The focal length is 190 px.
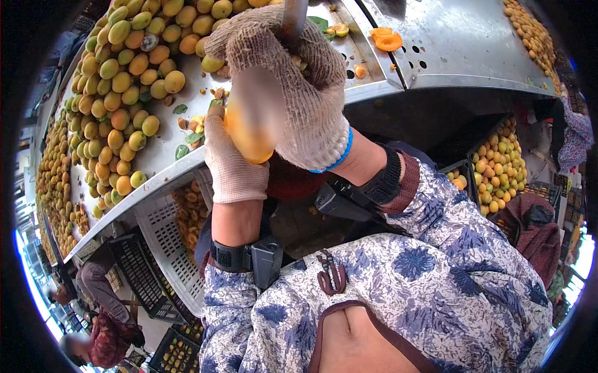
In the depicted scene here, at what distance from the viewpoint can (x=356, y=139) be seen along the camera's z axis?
0.155 meters

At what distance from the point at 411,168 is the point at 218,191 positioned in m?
0.205

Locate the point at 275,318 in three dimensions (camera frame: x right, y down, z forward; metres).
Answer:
(-0.038, 0.149, 0.189)

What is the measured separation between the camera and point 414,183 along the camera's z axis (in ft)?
0.577

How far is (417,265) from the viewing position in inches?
6.75

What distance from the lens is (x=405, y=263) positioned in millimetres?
186

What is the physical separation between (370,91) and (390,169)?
0.526 ft

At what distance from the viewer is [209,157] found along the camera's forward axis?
0.616 ft

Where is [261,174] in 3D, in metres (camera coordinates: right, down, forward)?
(-0.053, -0.022, 0.216)

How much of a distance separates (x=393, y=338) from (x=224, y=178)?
0.228 meters

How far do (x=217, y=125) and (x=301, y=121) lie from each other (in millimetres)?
141

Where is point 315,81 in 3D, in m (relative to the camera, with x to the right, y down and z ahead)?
(0.005, -0.065, 0.098)

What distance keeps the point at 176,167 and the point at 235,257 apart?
0.203 meters

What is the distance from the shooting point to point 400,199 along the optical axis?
18.0cm

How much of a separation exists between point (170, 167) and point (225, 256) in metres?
0.205

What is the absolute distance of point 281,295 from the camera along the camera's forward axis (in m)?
0.210

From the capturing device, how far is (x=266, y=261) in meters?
0.207

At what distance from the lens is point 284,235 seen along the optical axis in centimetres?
79.2
